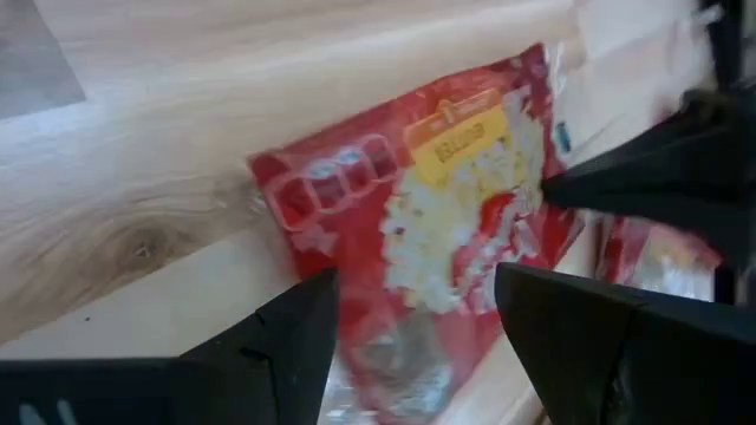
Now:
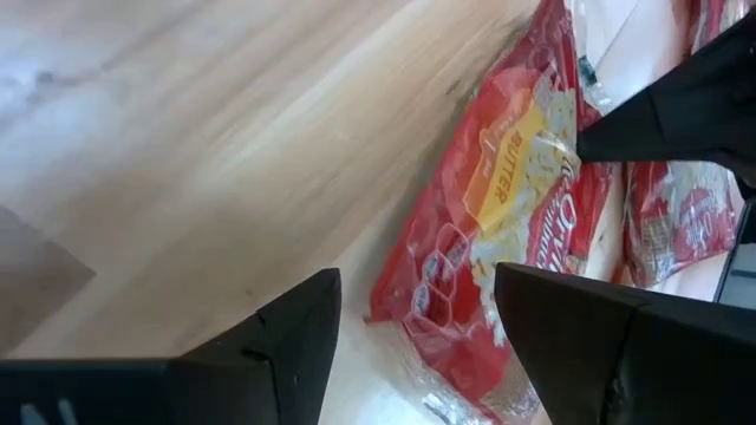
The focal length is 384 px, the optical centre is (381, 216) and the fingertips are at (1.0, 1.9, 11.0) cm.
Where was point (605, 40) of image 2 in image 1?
[590, 126]
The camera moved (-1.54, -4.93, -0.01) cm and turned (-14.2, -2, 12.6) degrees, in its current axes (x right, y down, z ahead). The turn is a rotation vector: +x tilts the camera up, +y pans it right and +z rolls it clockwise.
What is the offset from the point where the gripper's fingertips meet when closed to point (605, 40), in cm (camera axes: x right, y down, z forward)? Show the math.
In image 1: (590, 126)
Lens distortion: small
With the camera's turn undone = (590, 126) rotated by (14.2, 2, -12.6) degrees = (593, -39)
Shift in y = -39 - 40 = -79 px
Pixels from centre = -39 - 216 = -255 px
Depth = (focal length · move down - pixels from centre · move ahead) / shift = (384 · (-4.93) - (-255) · (-0.01)) / (-79) = (-1893.12 - 2.55) / (-79) = -1895.67 / (-79) = 24.0 cm
Right of the camera ≈ 14.3 cm
Down from the camera ≈ -11.1 cm
From the fingertips = (right, down, depth) - fingertips = (14.3, -11.1, 24.0) - (1.0, 1.9, 11.0) = (13.3, -13.0, 13.0) cm
Between the fingers? no
